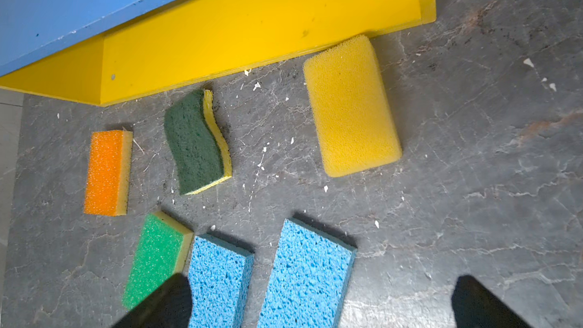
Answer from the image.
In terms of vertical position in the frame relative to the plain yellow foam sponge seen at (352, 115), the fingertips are further down.
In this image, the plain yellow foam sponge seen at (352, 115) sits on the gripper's right.
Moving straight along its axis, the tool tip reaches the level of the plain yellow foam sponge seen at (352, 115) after 16.6 centimeters.
